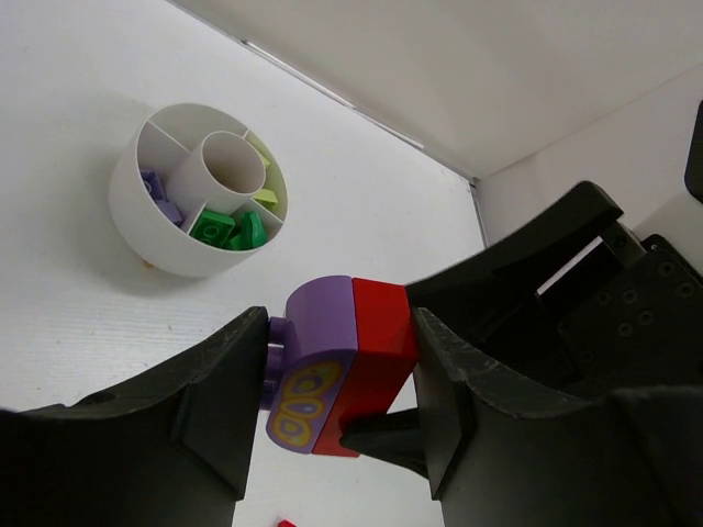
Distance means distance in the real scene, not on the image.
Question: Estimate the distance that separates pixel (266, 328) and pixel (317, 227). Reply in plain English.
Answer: Roughly 45.8 cm in a straight line.

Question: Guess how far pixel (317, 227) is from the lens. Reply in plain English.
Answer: 59.2 cm from the camera.

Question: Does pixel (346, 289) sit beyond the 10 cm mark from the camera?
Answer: Yes

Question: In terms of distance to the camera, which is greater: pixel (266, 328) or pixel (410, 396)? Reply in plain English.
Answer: I think pixel (410, 396).

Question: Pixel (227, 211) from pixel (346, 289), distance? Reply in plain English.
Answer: They're about 27.9 cm apart.

